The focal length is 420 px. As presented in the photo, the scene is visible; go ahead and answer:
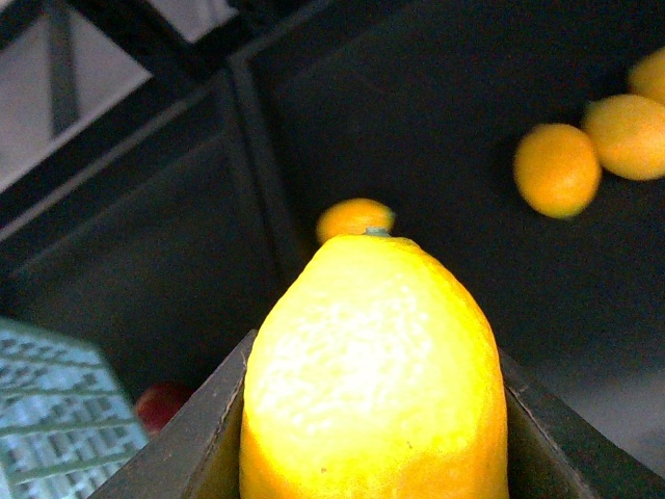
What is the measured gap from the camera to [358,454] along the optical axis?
2.49 inches

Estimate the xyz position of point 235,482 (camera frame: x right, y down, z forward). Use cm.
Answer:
(-1.8, 4.2, 7.5)

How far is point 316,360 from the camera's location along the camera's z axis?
0.070m

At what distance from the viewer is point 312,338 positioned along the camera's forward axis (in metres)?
0.073

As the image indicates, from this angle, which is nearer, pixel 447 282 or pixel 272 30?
pixel 447 282

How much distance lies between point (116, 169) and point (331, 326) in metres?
0.726

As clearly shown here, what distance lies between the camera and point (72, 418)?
0.274 meters

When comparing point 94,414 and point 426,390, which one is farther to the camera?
point 94,414

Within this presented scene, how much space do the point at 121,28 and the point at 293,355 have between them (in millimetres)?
637

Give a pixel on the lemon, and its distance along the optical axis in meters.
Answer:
(374, 374), 0.068 meters

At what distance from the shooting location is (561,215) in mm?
373

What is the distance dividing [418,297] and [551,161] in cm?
35.6

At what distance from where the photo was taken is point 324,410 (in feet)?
0.218

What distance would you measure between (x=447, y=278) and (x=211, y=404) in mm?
50

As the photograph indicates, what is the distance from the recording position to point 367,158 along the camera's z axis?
20.30 inches

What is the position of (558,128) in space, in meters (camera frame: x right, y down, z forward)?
(0.208, -0.116, 0.378)

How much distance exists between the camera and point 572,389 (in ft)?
1.122

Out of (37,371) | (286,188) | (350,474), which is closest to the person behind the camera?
(350,474)
